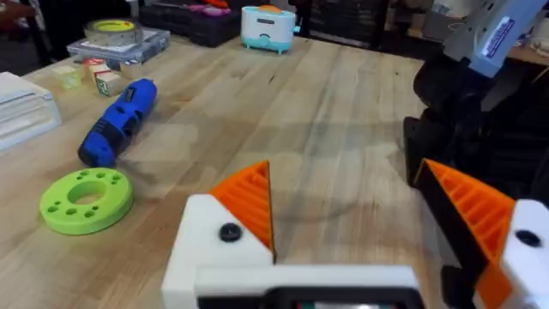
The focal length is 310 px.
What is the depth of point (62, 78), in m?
0.544
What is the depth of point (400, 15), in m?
1.853
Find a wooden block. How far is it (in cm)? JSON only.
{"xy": [111, 82], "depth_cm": 53.8}
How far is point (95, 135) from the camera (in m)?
0.395
